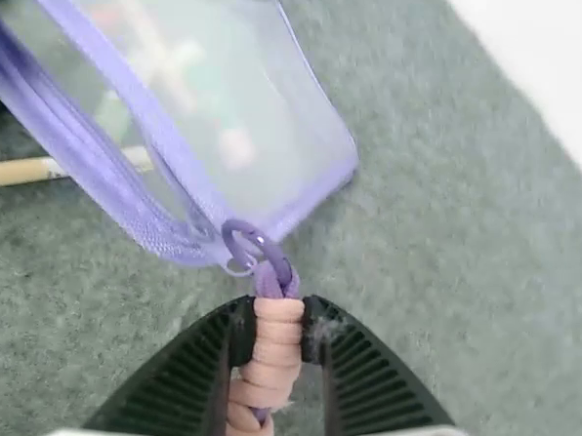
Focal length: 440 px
- est. distance the surface at (477, 255) to the surface at (434, 291) (m): 0.06
- est. distance the surface at (56, 237) to the surface at (394, 349) (m): 0.22
- est. distance the surface at (482, 99) to the surface at (167, 297) (m): 0.35
- the surface at (477, 255) distance from lens (m): 0.37
- nearest to cam (the surface at (167, 297)|the surface at (296, 199)): surface at (167, 297)
- sensor-to-surface at (482, 99) distance (m): 0.42
- shallower of the surface at (394, 349) and the surface at (56, 237): surface at (56, 237)
- lens-to-surface at (434, 291) distance (m): 0.34
